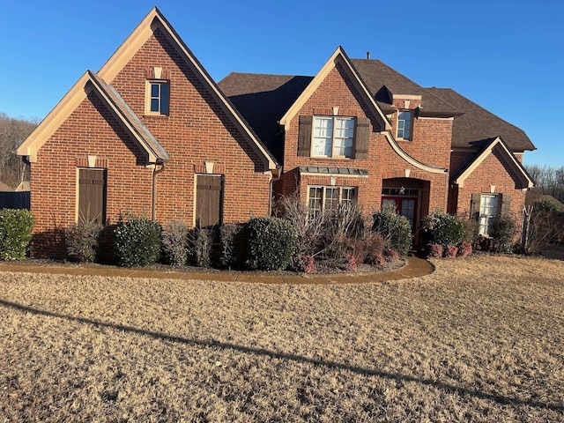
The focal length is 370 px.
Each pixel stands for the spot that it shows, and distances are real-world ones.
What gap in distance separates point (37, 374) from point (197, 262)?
21.8ft

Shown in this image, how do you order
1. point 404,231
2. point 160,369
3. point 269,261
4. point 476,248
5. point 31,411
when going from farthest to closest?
point 476,248 → point 404,231 → point 269,261 → point 160,369 → point 31,411

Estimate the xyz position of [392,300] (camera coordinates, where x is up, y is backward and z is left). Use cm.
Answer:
(-199, -830, -248)

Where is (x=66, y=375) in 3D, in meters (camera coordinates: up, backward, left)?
(-1.90, -4.29, 2.50)

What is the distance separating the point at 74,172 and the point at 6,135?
81.9 m

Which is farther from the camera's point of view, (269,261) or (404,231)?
(404,231)

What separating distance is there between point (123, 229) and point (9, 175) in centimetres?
7994

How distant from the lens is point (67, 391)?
13.0 ft

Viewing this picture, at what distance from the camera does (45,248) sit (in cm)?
1105

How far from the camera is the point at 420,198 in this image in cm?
1722

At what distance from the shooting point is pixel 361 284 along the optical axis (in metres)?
9.75

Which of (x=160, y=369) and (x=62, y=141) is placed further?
(x=62, y=141)

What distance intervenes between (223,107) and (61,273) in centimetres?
672

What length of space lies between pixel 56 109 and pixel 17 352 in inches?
325

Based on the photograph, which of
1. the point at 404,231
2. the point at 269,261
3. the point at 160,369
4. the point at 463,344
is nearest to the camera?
the point at 160,369

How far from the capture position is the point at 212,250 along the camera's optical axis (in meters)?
11.4

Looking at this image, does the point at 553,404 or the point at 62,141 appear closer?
the point at 553,404

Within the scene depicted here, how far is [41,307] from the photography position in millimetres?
6652

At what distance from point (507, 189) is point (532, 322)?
11920mm

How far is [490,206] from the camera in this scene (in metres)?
17.3

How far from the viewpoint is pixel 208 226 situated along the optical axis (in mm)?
12023

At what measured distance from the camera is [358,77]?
14.5 metres

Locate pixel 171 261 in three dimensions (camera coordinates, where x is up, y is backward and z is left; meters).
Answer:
(-1.46, -10.86, 3.25)
